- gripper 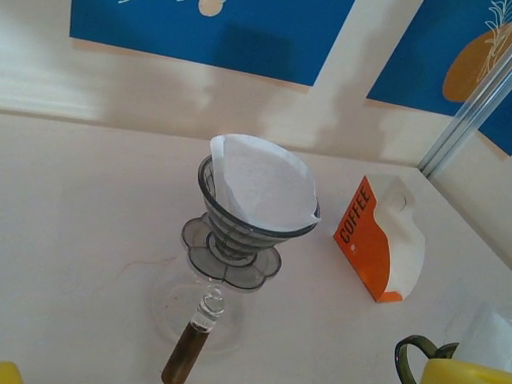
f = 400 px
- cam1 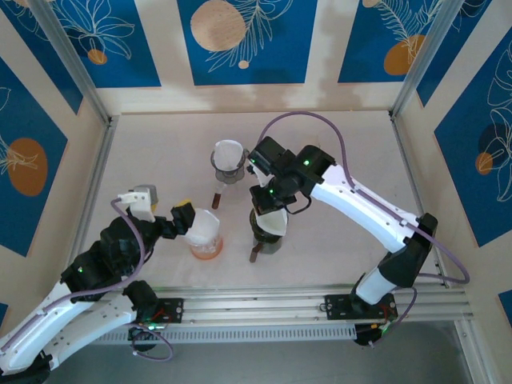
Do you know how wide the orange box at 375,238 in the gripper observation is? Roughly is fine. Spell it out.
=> eleven centimetres
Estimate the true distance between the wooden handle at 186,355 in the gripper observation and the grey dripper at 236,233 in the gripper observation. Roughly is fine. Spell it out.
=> eleven centimetres
